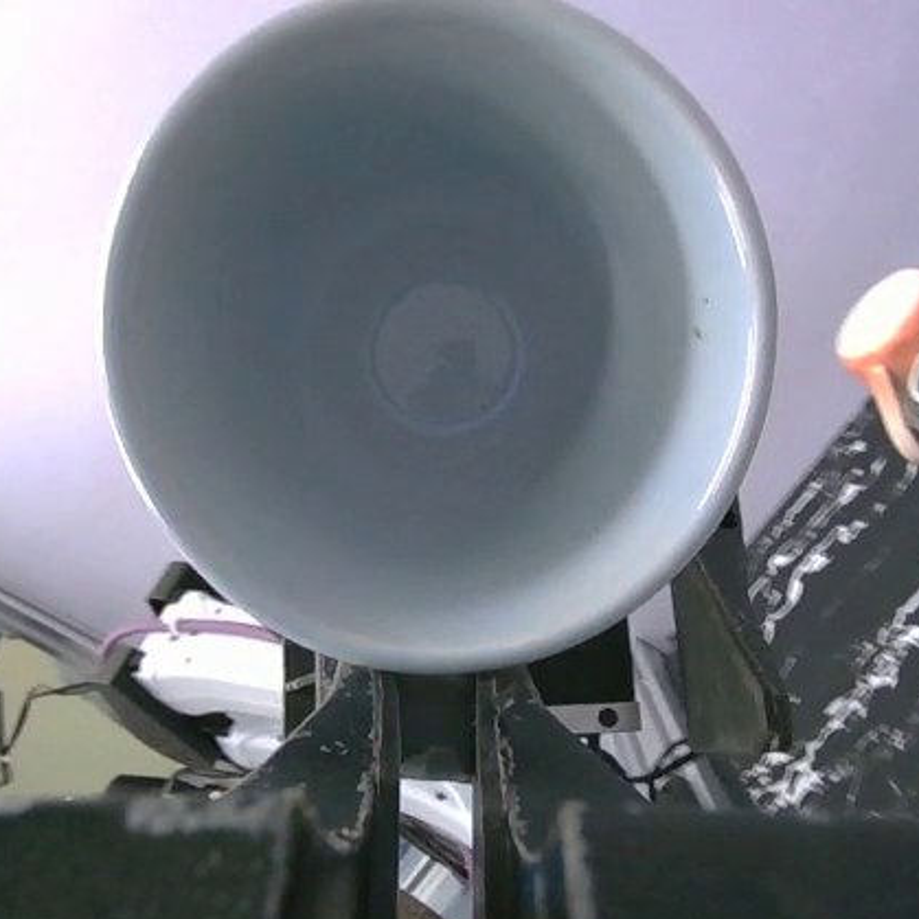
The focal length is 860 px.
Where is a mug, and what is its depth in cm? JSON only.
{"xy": [909, 305], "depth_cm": 55.8}
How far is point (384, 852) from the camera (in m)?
0.082
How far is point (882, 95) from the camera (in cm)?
66.4
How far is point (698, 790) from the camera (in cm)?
62.4
